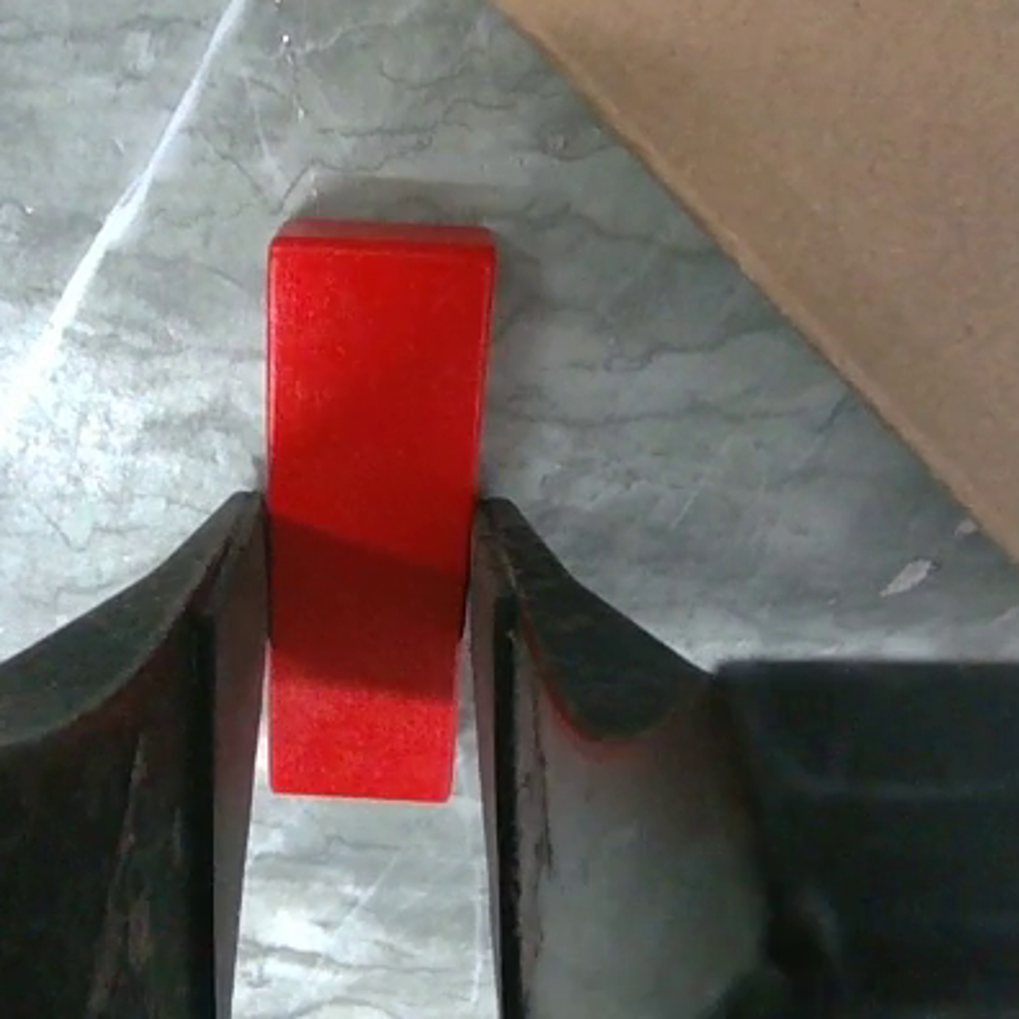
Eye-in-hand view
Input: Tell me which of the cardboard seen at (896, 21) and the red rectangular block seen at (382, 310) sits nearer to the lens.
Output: It's the cardboard.
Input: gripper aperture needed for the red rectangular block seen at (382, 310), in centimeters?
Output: Something like 2.7 centimeters.
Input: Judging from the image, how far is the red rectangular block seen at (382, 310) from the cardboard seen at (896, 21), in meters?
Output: The distance is about 0.070 meters.
